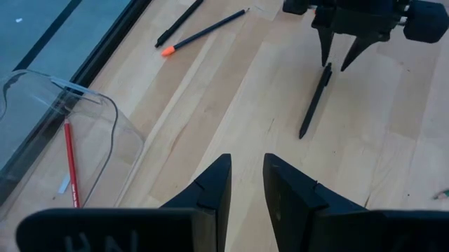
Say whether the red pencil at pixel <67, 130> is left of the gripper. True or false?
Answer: true
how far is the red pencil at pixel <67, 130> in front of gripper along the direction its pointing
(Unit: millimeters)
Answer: 247mm
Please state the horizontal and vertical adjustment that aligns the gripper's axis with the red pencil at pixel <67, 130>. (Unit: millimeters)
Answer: left by 270mm, then down by 74mm
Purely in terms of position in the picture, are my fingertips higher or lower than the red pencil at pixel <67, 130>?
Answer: lower
